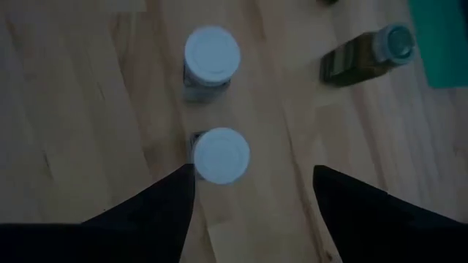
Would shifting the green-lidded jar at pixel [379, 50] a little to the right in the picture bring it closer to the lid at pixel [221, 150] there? no
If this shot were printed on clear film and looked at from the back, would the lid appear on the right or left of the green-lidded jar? right
